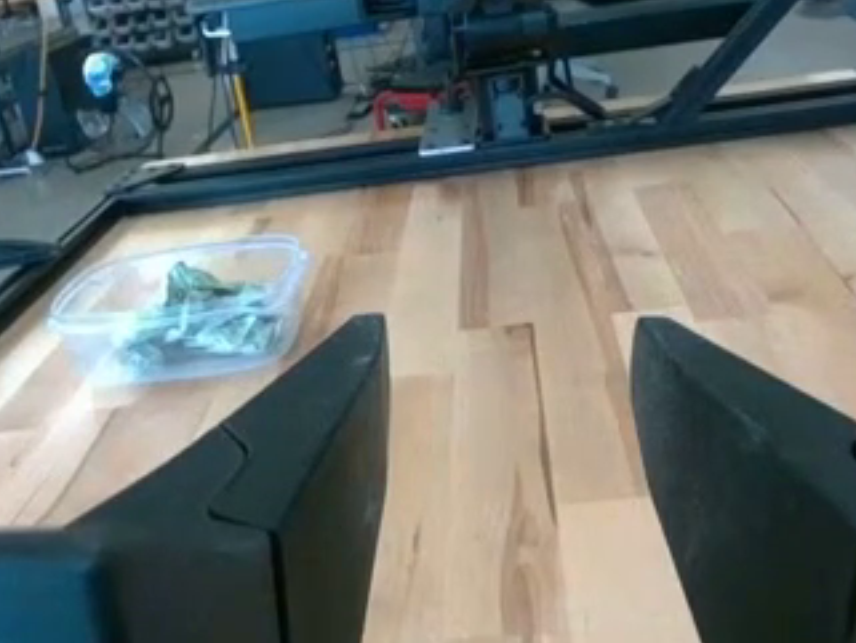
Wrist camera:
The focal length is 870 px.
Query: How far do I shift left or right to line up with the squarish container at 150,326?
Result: left: 0.152 m
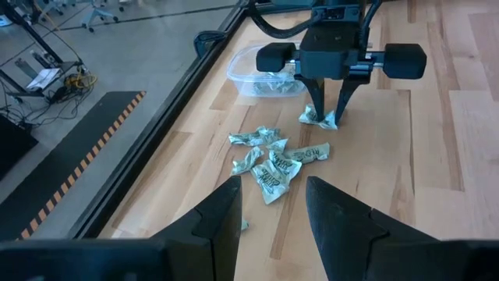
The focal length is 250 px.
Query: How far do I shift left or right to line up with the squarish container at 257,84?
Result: left: 0.002 m
